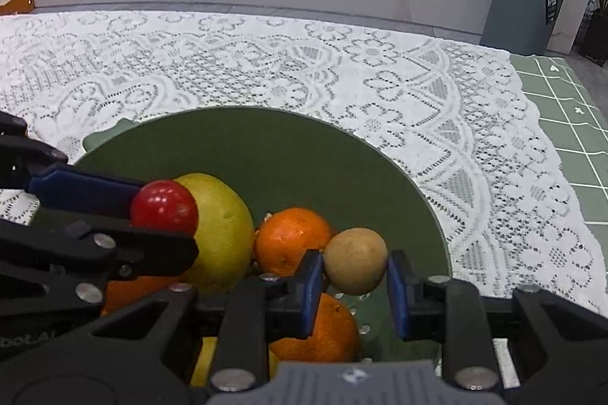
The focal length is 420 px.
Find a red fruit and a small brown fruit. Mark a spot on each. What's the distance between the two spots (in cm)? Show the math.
Red fruit: at (163, 206), depth ≈ 14.6 cm
Small brown fruit: at (355, 260), depth ≈ 14.1 cm
Difference in the image plane ≈ 7.5 cm
Depth difference = 14.6 - 14.1 = 0.5 cm
Total distance = √(difference in the image plane² + depth difference²) = √(7.5² + 0.5²) = 7.5 cm
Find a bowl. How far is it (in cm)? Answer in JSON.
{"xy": [306, 144], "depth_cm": 23.3}
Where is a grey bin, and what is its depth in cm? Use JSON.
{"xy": [529, 3], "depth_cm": 122.8}
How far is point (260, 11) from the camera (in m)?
1.50
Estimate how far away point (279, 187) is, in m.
0.24
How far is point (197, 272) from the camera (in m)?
0.19
